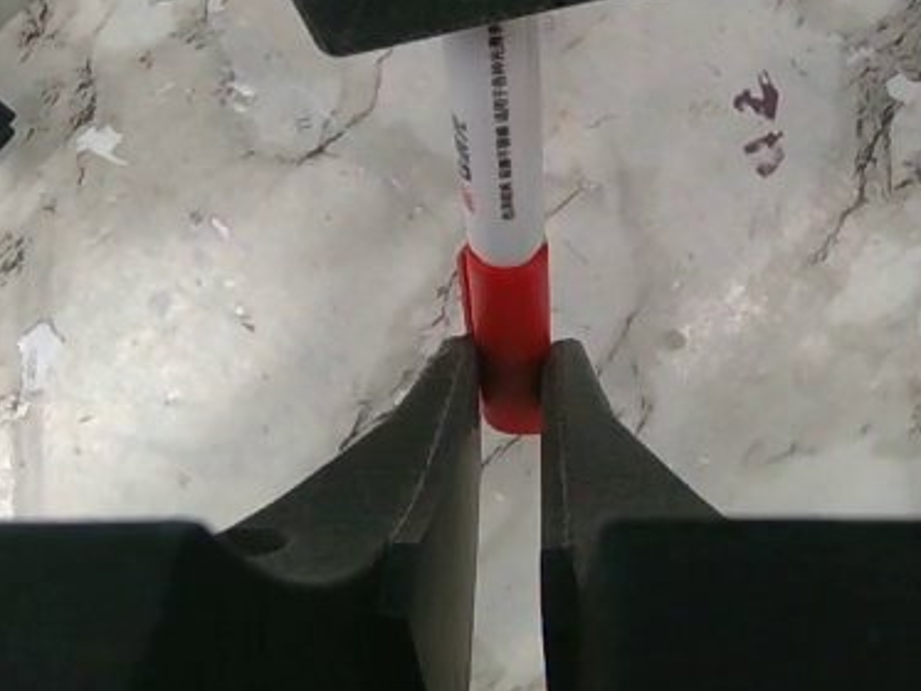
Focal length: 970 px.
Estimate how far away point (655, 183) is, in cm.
20.0
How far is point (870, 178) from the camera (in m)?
0.21
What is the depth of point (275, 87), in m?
0.19
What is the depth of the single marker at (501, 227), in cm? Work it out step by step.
Real span ≈ 1.0 cm
Endpoints: (465, 231), (544, 224)
Span in the image = √((544 - 465)² + (231 - 224)²) = 79 px
Distance from the camera = focal length · real span / span in the image = 970 · 1.0 / 79 = 12.3 cm
